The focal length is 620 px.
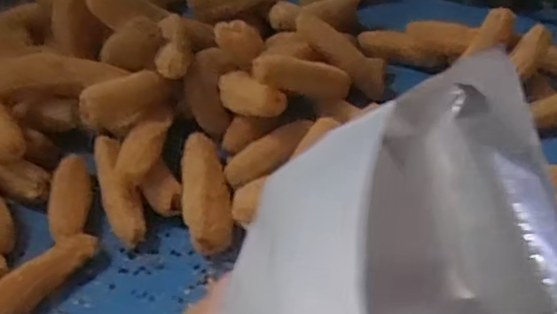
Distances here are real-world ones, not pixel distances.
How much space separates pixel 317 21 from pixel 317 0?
11.90 inches

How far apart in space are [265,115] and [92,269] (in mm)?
399

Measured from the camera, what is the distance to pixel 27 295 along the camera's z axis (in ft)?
3.55

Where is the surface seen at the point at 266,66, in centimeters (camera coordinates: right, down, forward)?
(-1.5, -16.0, 111.2)

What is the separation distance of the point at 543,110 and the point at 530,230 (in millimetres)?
1030

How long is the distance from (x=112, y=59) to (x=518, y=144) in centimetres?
121.7

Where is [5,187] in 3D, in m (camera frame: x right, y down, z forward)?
(-0.494, 0.058, 1.267)

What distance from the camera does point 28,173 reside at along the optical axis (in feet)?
4.05

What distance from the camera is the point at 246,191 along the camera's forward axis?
951 mm

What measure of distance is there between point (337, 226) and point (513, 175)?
0.07 meters

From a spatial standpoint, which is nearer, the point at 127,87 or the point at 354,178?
the point at 354,178

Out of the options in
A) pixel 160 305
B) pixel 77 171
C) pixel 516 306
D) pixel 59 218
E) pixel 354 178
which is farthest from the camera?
pixel 77 171

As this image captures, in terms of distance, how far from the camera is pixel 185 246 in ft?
3.68

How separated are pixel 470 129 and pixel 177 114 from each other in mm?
1120

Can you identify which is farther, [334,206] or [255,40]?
[255,40]

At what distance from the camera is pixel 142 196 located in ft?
3.77

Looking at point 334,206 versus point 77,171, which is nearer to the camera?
point 334,206

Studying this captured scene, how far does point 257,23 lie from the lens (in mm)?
1669

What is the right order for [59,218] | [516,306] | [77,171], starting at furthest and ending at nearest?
1. [77,171]
2. [59,218]
3. [516,306]

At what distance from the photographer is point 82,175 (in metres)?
1.27

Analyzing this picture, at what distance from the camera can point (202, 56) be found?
1.38 metres

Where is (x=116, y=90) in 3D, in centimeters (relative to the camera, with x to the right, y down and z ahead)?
(-29.7, -12.7, 126.0)

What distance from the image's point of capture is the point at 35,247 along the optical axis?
1.22 meters
